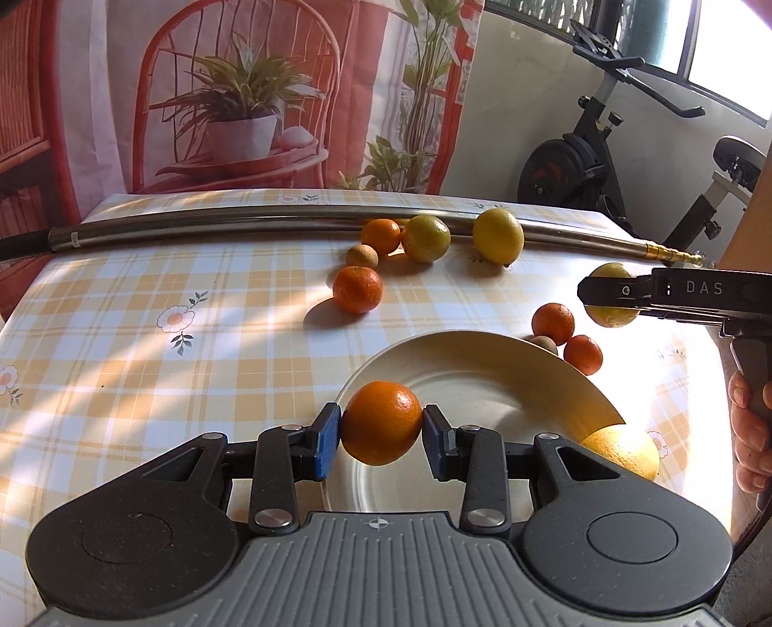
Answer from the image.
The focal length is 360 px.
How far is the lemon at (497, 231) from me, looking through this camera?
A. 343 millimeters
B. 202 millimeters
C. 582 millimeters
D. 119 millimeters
A
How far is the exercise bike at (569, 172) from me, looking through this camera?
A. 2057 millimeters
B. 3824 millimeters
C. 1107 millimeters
C
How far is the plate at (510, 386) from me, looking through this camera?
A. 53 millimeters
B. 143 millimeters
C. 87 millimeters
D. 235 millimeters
D
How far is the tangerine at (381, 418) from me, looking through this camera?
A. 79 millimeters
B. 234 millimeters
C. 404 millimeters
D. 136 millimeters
D
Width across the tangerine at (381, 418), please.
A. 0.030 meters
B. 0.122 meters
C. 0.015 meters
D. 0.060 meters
A
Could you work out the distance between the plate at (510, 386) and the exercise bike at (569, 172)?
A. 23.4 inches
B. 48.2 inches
B
